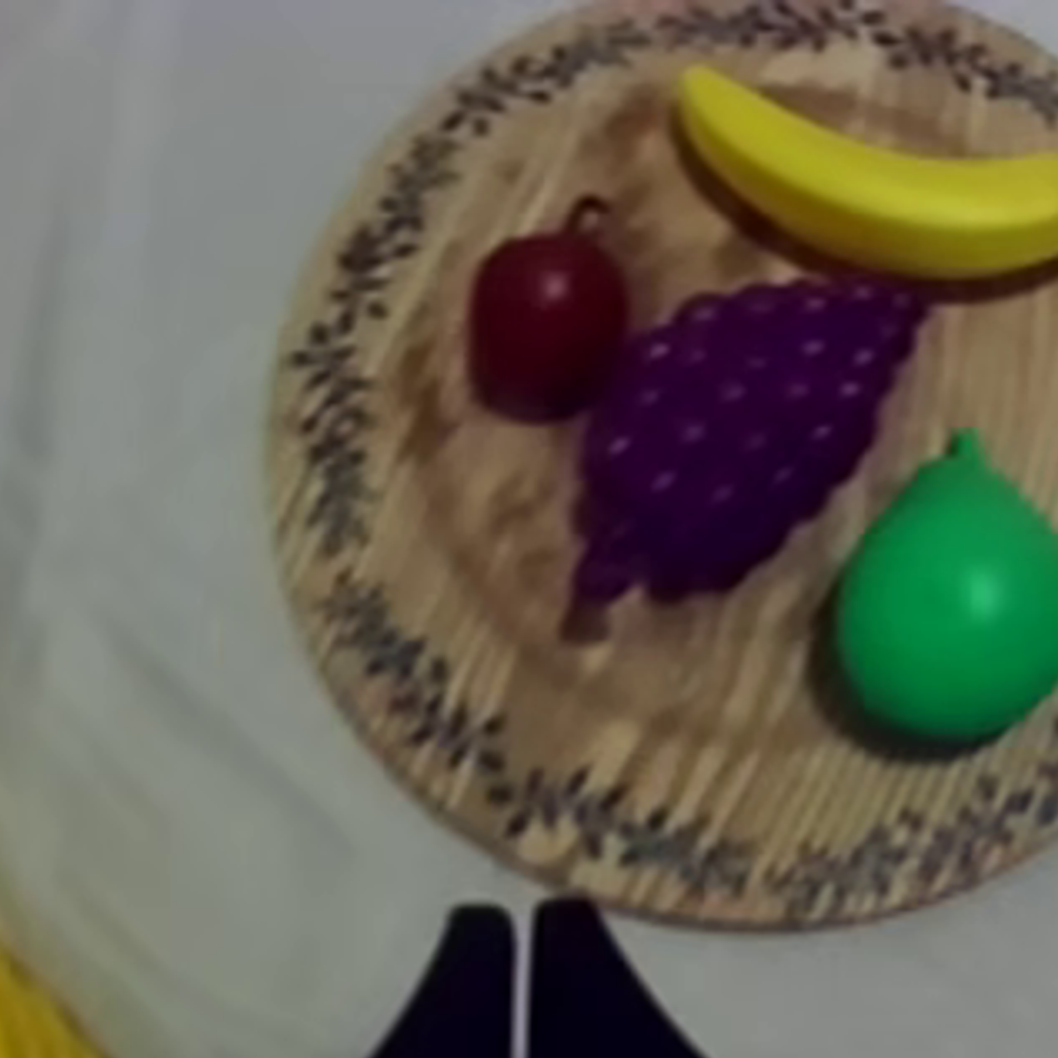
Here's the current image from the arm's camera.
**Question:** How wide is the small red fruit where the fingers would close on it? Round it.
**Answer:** About 5 cm

